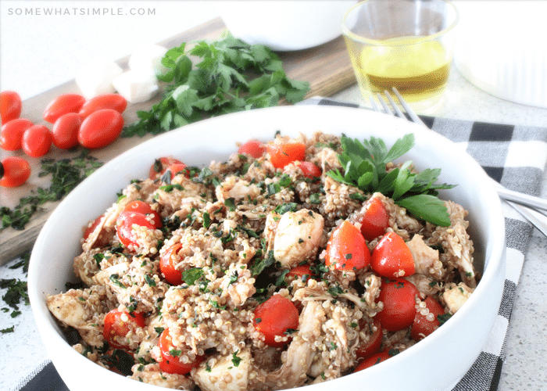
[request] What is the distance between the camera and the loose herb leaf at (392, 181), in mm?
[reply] 393 mm
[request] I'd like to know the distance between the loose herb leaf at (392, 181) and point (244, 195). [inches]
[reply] 3.0 in
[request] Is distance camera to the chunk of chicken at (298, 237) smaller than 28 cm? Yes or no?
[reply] no
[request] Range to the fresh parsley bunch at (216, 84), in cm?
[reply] 59.0 cm
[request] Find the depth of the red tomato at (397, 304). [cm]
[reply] 34.9 cm
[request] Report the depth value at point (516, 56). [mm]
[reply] 527 mm
